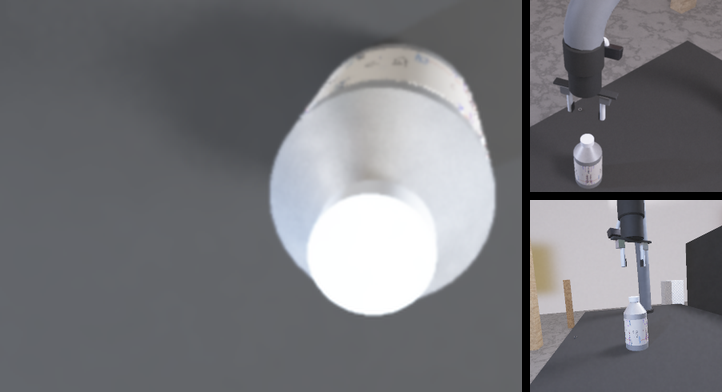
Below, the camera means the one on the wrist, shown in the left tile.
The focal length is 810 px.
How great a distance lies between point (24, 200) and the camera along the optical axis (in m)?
0.369

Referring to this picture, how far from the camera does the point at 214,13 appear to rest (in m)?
0.328

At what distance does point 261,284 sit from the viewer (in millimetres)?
360

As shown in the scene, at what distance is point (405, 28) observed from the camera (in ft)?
1.032

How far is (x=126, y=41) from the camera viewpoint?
0.339 metres

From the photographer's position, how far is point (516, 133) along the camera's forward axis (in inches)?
12.51
